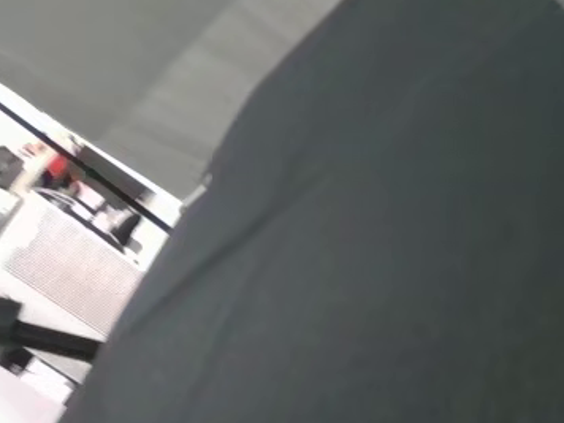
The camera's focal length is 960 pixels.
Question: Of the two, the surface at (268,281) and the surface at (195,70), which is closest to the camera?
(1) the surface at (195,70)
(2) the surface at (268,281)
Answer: 2

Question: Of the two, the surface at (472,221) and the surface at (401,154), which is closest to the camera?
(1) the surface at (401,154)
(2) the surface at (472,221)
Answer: 2

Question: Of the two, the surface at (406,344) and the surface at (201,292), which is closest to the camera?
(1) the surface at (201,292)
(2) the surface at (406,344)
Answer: 2

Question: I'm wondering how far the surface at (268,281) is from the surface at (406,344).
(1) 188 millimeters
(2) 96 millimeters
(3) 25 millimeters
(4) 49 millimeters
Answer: 1

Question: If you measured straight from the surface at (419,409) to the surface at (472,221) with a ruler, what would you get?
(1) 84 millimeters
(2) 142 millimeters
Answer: 1

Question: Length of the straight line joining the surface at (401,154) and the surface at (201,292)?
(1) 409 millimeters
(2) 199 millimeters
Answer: 2

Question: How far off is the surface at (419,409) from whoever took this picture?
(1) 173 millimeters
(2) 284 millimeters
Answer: 2

